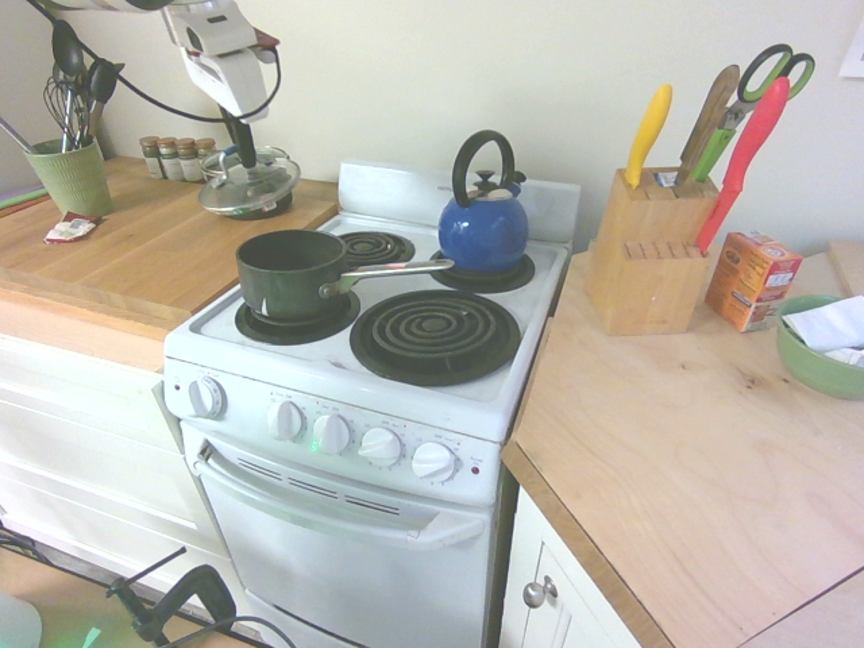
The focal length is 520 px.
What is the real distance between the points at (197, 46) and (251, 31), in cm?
6.3
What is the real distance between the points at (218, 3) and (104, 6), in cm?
11.9
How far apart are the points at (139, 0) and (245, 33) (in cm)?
11.0
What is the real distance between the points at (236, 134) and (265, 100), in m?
0.11
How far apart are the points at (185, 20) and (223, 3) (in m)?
0.05
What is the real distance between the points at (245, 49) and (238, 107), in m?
0.07
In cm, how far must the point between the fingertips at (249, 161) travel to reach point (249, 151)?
2.0
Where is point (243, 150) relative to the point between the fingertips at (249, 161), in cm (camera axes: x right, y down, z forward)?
0.1, -0.8, -2.4
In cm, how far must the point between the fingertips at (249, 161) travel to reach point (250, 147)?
2.6
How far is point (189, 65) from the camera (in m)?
0.72
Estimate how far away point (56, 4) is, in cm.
56.0
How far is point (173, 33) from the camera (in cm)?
61.9
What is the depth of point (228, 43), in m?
0.59
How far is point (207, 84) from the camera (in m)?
0.69
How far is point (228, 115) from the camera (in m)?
0.70
